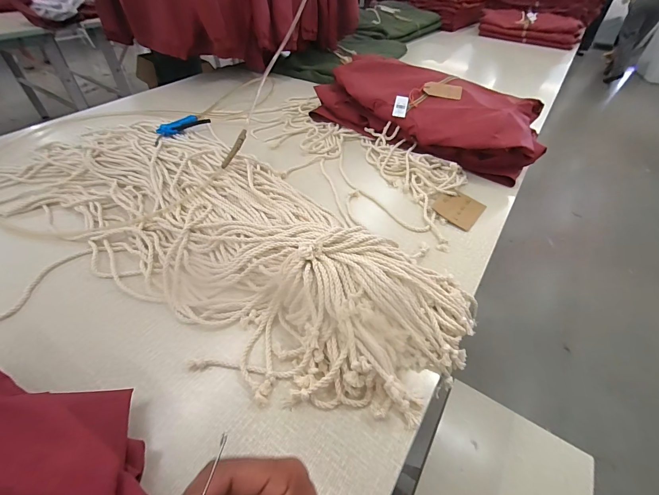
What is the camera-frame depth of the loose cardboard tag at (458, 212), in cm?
66.5
